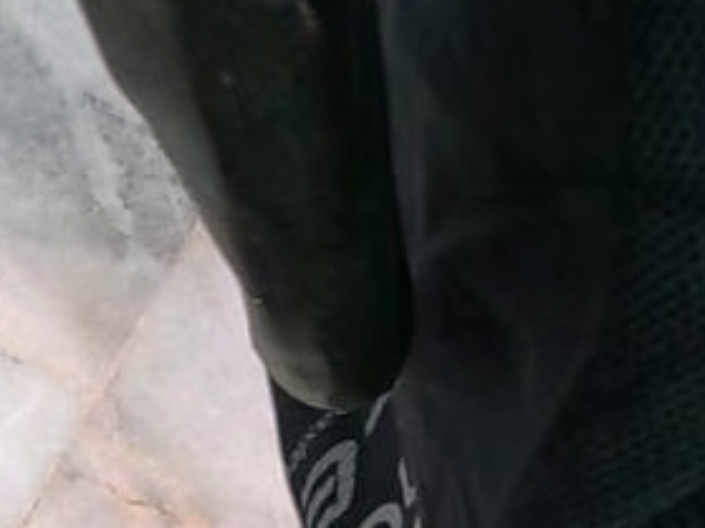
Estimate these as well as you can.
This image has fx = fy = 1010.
If I drew a straight line from the spot at pixel (236, 175) to the spot at pixel (678, 511), how long would it be in cm? Format: JSON
Answer: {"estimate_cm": 3.5}
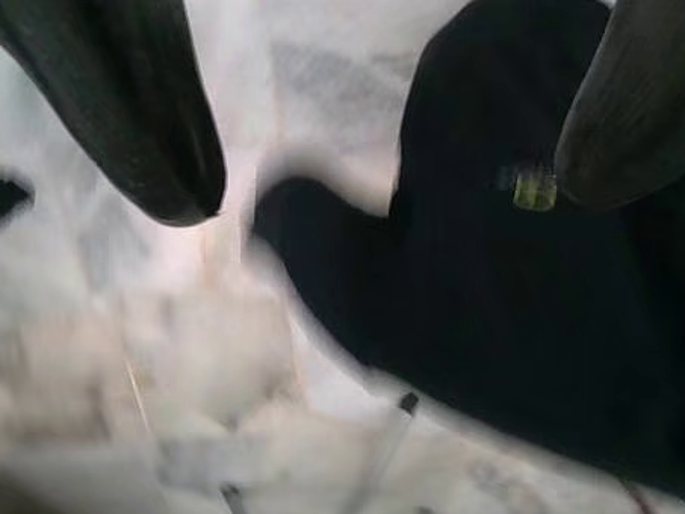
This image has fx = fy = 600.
If I drew a straight line from the spot at pixel (56, 151) to the spot at pixel (661, 130), how long would it be in cm? Format: JSON
Answer: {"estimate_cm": 95.0}
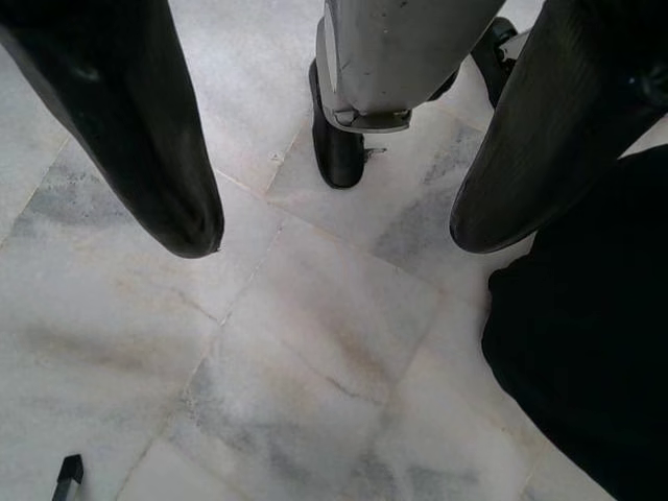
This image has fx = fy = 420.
If I drew a straight line from the spot at pixel (238, 449) to the spot at pixel (94, 391), how long would it be in cm? Format: JSON
Answer: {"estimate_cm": 22.3}
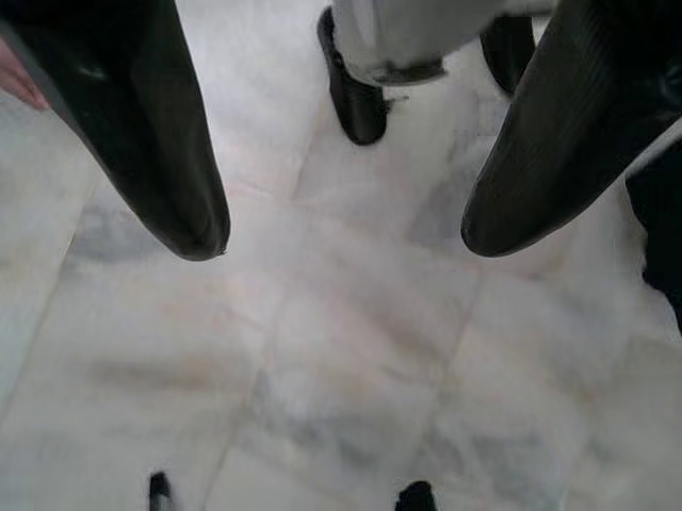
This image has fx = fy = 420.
If I drew a straight line from the spot at pixel (17, 256) to the spot at pixel (589, 191), how long would it be in cm? Format: JSON
Answer: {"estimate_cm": 73.1}
